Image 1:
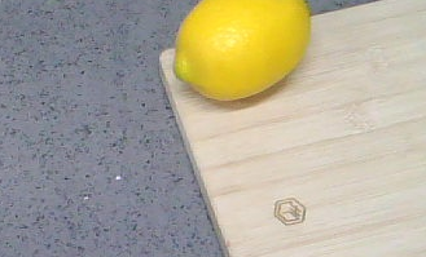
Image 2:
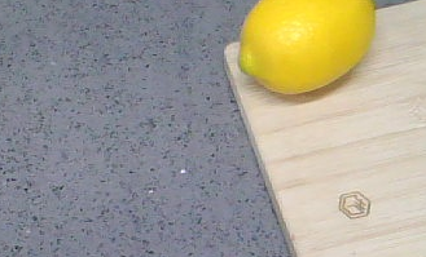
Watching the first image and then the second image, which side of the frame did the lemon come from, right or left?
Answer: left
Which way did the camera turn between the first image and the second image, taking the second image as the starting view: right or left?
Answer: right
